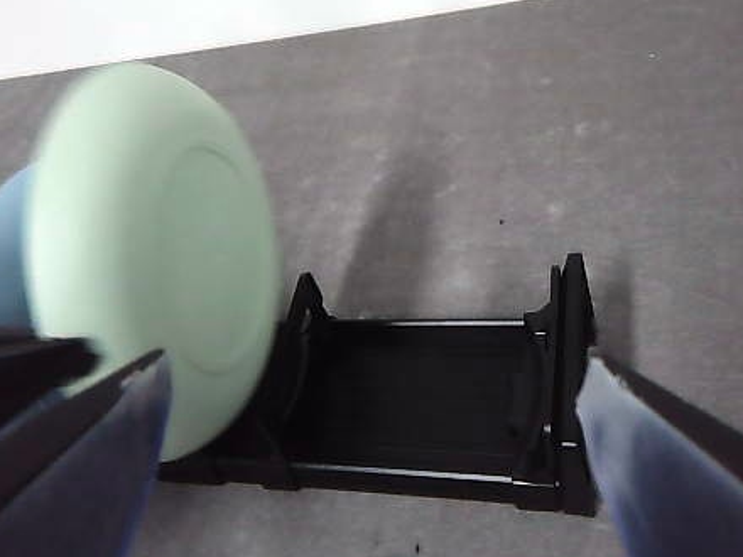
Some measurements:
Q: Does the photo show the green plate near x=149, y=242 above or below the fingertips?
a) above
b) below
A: a)
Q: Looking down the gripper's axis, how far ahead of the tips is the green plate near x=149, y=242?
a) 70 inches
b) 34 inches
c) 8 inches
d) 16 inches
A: c)
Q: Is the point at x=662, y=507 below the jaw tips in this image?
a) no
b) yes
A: b)
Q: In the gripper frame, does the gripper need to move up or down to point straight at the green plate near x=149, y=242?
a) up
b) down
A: b)
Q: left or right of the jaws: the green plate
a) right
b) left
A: b)
